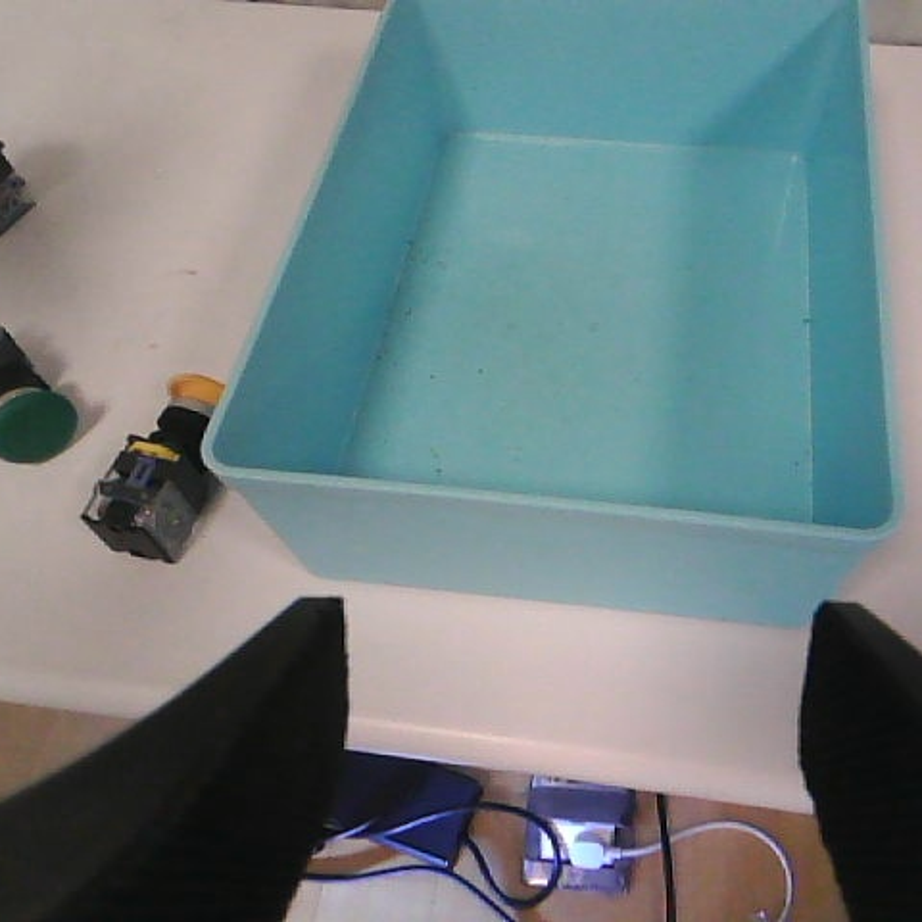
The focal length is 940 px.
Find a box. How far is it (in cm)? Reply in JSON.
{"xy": [565, 354], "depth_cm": 47.4}
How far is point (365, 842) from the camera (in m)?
1.06
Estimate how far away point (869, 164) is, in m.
0.41
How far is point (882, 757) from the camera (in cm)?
9.2
